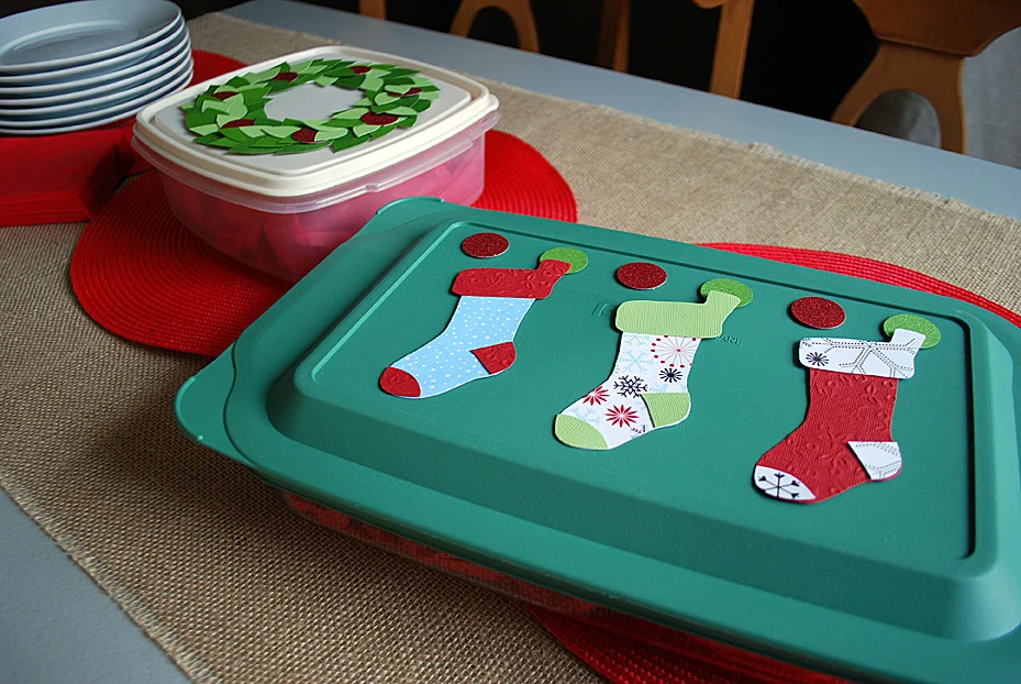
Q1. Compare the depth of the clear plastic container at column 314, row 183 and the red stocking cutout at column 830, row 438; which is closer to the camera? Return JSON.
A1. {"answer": "red stocking cutout"}

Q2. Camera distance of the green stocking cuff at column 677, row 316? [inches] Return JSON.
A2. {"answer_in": 25.8}

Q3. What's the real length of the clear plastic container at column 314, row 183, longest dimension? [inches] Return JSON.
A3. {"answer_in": 8.9}

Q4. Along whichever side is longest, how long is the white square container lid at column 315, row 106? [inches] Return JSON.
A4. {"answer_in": 9.4}

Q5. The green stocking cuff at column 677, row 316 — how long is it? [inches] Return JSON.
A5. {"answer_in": 2.7}

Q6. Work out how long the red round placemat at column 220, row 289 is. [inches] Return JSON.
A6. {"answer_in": 13.8}

